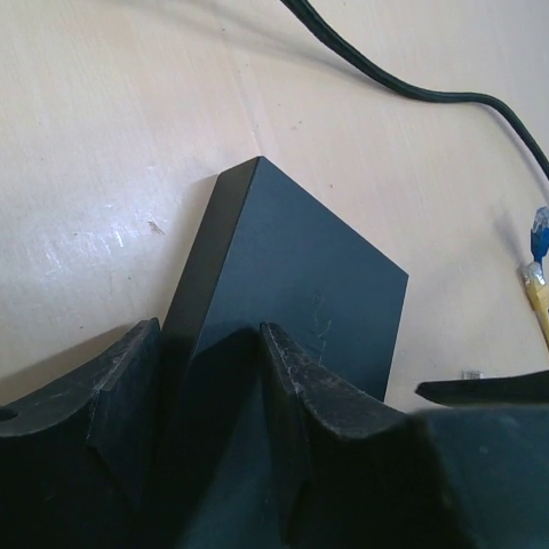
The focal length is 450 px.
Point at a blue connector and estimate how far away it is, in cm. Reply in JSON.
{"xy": [542, 227], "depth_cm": 33.3}
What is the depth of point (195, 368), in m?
0.131
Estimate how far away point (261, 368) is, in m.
0.132
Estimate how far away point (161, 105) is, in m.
0.160
